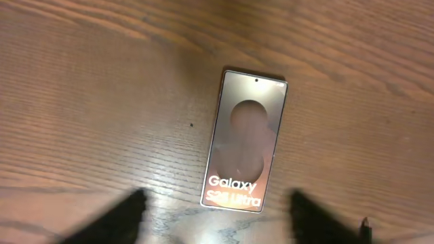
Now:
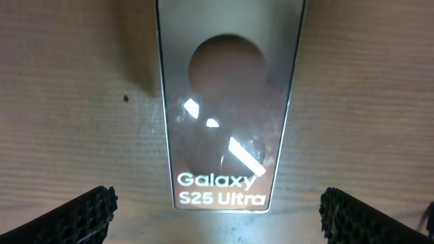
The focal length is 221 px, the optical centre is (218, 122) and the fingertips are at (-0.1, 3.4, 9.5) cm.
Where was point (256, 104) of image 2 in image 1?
[261, 137]
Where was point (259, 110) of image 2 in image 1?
[262, 140]
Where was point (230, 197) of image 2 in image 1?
[239, 198]
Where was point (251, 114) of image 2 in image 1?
[258, 142]
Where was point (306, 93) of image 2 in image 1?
[286, 136]
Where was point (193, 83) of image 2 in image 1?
[232, 123]
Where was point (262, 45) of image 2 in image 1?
[266, 107]
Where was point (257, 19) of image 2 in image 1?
[265, 95]
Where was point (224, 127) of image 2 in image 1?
[243, 149]
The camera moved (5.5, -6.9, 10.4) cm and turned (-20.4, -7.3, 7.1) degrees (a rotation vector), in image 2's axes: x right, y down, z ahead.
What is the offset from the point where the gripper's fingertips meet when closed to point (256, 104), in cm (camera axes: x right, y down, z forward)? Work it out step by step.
Same point in image 1: (261, 137)
Lens distortion: small
Corrected for the turn = (261, 137) rotated by (20.4, 7.3, -7.1) degrees = (291, 48)
Parallax in y = 48 − 104 = -56 px
Pixels from centre = 48 − 122 = -74 px
Depth = (focal length × move down − pixels from centre × move ahead) ÷ parallax = (221 × (-6.9) − (-74) × 10.4) ÷ (-56) = (-1524.9 − (-769.6)) ÷ (-56) = -755.3 ÷ (-56) = 13.5 cm
Right of the camera = (x − centre x) × depth ÷ focal length = (256 − 218) × 13.5 ÷ 221 = 2.3 cm
Down from the camera = (y − centre y) × depth ÷ focal length = (104 − 122) × 13.5 ÷ 221 = -1.1 cm
Offset = (right, down, depth) − fingertips = (2.3, -1.1, 13.5) − (-0.1, 3.4, 9.5) = (2.4, -4.5, 4.0) cm
Between the fingers? no
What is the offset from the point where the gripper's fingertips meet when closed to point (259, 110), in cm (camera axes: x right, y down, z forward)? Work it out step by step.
Same point in image 1: (262, 140)
Lens distortion: small
Corrected for the turn = (262, 140) rotated by (20.4, 7.3, -7.1) degrees = (292, 51)
Parallax in y = 51 − 110 = -59 px
Pixels from centre = 51 − 122 = -71 px
Depth = (focal length × move down − pixels from centre × move ahead) ÷ parallax = (221 × (-6.9) − (-71) × 10.4) ÷ (-59) = (-1524.9 − (-738.4)) ÷ (-59) = -786.5 ÷ (-59) = 13.3 cm
Right of the camera = (x − centre x) × depth ÷ focal length = (259 − 218) × 13.3 ÷ 221 = 2.5 cm
Down from the camera = (y − centre y) × depth ÷ focal length = (110 − 122) × 13.3 ÷ 221 = -0.7 cm
Offset = (right, down, depth) − fingertips = (2.5, -0.7, 13.3) − (-0.1, 3.4, 9.5) = (2.6, -4.1, 3.8) cm
Between the fingers? no
